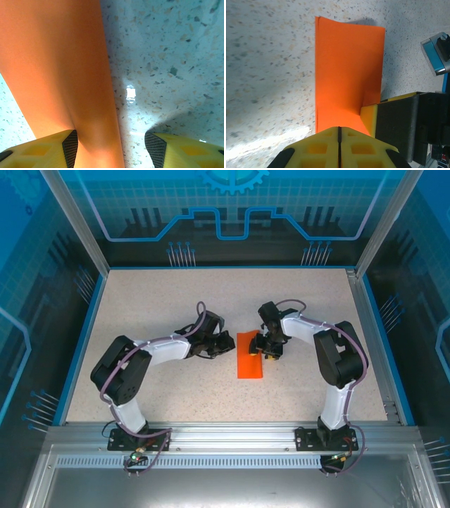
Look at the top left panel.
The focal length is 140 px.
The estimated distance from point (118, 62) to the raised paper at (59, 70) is 3.4 cm.
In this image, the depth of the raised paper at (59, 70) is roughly 7.8 cm.
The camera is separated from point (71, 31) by 6.4 cm.
